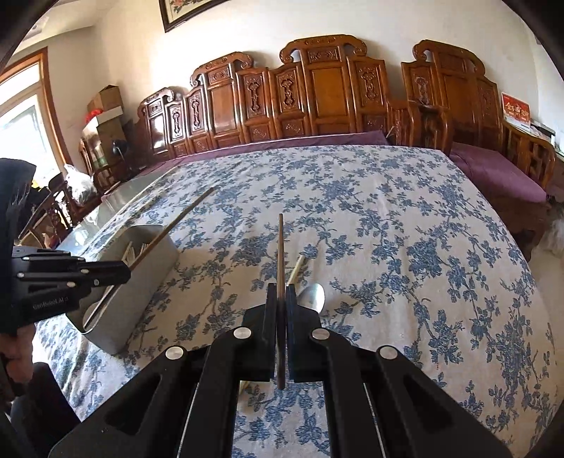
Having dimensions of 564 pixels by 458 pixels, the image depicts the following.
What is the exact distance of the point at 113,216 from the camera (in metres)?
0.561

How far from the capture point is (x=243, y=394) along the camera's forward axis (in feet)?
0.496

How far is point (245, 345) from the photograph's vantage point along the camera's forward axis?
0.241 ft

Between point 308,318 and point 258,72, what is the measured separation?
1459 mm

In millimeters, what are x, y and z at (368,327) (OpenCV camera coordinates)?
(82, 84, 181)

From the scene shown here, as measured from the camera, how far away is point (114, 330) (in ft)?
0.615

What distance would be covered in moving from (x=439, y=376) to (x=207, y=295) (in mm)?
265

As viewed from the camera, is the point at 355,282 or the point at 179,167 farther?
the point at 179,167

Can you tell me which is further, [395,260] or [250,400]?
[395,260]

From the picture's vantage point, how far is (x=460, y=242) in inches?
8.87

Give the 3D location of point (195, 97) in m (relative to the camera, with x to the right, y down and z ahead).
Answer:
(-0.630, -1.032, 1.267)

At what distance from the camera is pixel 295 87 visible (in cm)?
105.7

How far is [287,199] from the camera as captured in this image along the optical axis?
1.287ft

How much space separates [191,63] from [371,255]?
1772 mm

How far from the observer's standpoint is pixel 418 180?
370mm

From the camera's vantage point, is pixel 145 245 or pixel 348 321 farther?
pixel 145 245

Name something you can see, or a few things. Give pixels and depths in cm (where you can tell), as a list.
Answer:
- tray (148, 282): 25.3 cm
- bag (79, 187)

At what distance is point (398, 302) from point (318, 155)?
0.457m
